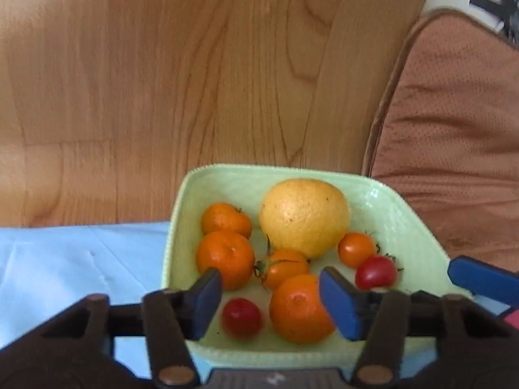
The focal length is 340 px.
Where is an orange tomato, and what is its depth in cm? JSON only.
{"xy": [223, 250], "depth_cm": 20.0}
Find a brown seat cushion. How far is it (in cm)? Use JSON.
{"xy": [456, 140], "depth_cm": 35.4}
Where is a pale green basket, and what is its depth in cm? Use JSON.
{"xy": [380, 213], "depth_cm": 26.5}
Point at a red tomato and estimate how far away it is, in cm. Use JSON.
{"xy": [240, 315], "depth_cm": 17.1}
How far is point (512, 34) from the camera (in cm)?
29.8
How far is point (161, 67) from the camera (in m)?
0.232
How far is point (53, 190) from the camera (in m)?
0.245
